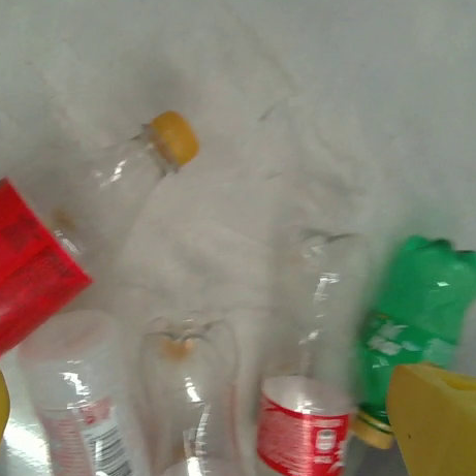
Would a small pan to the left move the green bottle at x=432, y=284 closer to the edge of the picture? Answer: yes
From the camera's perspective, if the gripper moves sideways to knock the green bottle at x=432, y=284 aside, is the gripper side farthest from the green bottle at x=432, y=284 its right or left? Answer: left
